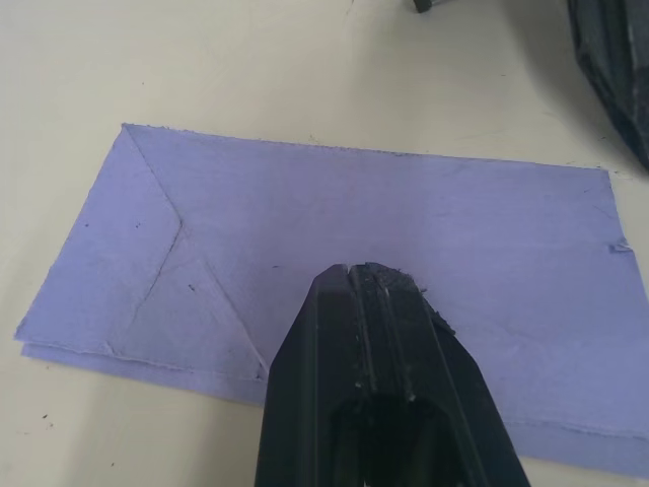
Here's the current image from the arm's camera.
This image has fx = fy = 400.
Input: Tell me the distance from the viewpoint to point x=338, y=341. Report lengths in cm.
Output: Depth: 6 cm.
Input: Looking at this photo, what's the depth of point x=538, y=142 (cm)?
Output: It's 11 cm away.
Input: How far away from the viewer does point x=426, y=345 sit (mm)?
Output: About 64 mm.
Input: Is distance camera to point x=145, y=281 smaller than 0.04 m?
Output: No.
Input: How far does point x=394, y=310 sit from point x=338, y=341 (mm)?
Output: 13 mm
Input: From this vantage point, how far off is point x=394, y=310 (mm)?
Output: Close to 68 mm.
